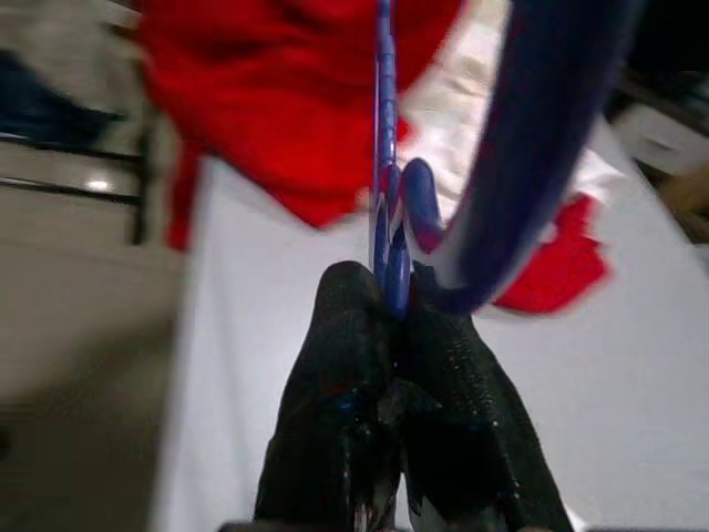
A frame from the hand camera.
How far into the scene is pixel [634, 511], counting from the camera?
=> 290 millimetres
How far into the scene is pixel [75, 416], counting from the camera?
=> 782 millimetres
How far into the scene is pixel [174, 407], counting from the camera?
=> 210 millimetres
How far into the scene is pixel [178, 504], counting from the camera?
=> 188 millimetres
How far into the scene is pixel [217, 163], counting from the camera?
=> 315 millimetres
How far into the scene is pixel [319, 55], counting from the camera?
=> 315 millimetres
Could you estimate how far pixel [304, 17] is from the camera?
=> 291 millimetres
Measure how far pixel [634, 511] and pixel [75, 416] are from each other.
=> 837 millimetres
